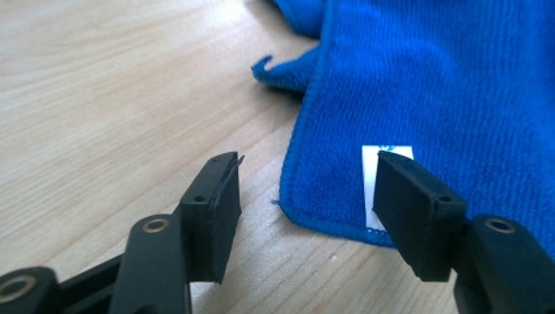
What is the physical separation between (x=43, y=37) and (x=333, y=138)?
16.0 cm

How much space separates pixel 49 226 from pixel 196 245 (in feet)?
0.248

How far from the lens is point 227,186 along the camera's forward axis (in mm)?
78

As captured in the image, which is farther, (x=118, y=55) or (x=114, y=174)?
(x=118, y=55)

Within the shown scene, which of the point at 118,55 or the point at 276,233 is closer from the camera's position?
the point at 276,233

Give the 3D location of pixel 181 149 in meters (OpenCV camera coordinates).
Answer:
(-0.041, -0.003, 0.122)

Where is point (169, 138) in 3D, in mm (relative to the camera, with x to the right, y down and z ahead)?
(-47, -8, 125)

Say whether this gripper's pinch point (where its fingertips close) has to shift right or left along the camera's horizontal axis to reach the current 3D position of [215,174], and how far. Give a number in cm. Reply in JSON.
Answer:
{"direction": "left", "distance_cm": 2.8}

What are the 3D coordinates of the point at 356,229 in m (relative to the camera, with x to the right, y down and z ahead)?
(0.031, 0.028, 0.109)

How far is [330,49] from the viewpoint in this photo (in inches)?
5.52

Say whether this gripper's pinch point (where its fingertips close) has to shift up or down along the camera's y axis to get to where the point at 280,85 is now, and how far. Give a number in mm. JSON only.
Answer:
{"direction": "up", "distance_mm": 40}

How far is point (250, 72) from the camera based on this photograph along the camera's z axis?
14.4cm

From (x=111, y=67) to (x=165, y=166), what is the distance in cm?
6.5

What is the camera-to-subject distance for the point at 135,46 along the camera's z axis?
0.149 m

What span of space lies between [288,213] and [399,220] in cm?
4.2

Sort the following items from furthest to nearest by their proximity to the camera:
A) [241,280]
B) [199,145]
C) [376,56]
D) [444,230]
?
[376,56] → [199,145] → [241,280] → [444,230]

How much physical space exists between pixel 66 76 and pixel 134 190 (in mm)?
74

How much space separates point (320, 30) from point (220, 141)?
85 millimetres

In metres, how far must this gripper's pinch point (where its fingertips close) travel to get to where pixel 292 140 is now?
0.018

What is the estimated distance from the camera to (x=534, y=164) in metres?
0.121

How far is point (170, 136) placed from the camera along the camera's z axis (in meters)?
0.125

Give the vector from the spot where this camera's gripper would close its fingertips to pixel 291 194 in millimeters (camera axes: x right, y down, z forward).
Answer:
(-5, 9, 1)

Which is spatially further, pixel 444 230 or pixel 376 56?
pixel 376 56

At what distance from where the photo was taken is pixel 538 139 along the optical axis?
12.6 cm

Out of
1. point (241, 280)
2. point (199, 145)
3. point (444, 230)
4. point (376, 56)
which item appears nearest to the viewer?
point (444, 230)

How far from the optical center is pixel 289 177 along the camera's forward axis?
11.7cm

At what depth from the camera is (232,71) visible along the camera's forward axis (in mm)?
144
